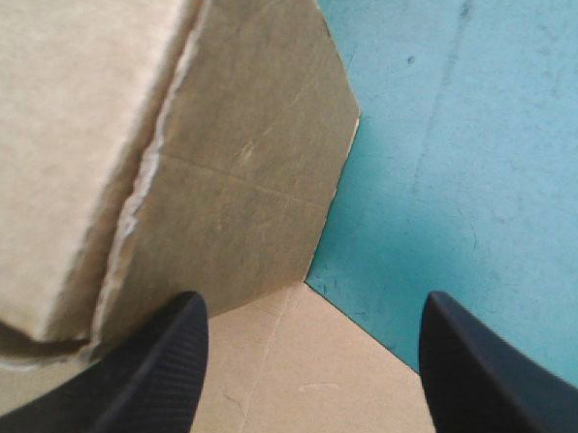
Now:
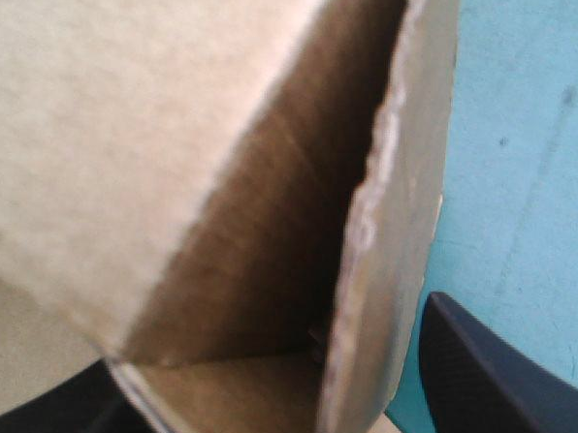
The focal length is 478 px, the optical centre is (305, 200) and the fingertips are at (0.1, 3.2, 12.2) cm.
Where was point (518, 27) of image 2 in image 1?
out of view
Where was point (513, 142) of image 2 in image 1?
[419, 59]
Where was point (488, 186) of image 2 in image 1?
[399, 102]
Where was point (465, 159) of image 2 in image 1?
[379, 79]
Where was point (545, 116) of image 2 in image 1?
[445, 31]
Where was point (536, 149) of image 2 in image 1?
[439, 63]
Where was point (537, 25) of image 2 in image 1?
out of view
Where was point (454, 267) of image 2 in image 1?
[376, 176]
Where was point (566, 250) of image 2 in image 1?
[467, 149]
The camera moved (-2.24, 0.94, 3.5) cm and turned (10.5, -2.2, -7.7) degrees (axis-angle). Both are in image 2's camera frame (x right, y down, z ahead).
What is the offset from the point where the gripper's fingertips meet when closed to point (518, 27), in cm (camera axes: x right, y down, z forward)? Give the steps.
Match in image 1: out of view, so can't triangulate
Estimated depth ≈ 24.9 cm
Right of the camera = (x - centre x) · depth / focal length = (518 - 305) · 24.9 / 478 = 11.1 cm
Down from the camera = (y - centre y) · depth / focal length = (27 - 200) · 24.9 / 478 = -9.0 cm
Offset = (right, down, depth) - fingertips = (11.1, -9.0, 24.9) - (0.1, 3.2, 12.2) = (11.0, -12.2, 12.7) cm
Between the fingers? no
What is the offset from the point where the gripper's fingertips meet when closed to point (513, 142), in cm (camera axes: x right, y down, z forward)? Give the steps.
Match in image 1: (419, 59)
Lens distortion: small
Corrected for the turn = (419, 59) rotated by (-10.5, 2.2, 7.7) degrees = (446, 166)
Parallax in x = 446 - 513 = -67 px
Pixels from centre = 446 - 305 = 141 px
Depth = (focal length · move right - pixels from centre · move ahead) / parallax = (478 · (-2.24) - 141 · 3.5) / (-67) = (-1070.72 - 493.5) / (-67) = -1564.22 / (-67) = 23.3 cm
Right of the camera = (x - centre x) · depth / focal length = (513 - 305) · 23.3 / 478 = 10.1 cm
Down from the camera = (y - centre y) · depth / focal length = (142 - 200) · 23.3 / 478 = -2.8 cm
Offset = (right, down, depth) - fingertips = (10.1, -2.8, 23.3) - (0.1, 3.2, 12.2) = (10.0, -6.0, 11.1) cm
Between the fingers? no
